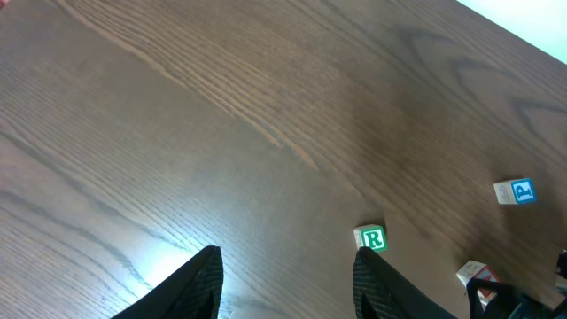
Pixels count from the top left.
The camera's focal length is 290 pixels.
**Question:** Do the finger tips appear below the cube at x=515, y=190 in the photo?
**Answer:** yes

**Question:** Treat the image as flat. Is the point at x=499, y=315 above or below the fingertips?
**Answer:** below

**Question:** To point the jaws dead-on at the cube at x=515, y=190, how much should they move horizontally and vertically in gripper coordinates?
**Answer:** right by 30.6cm, down by 13.2cm

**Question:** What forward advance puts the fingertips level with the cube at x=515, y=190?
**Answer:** 25.2cm

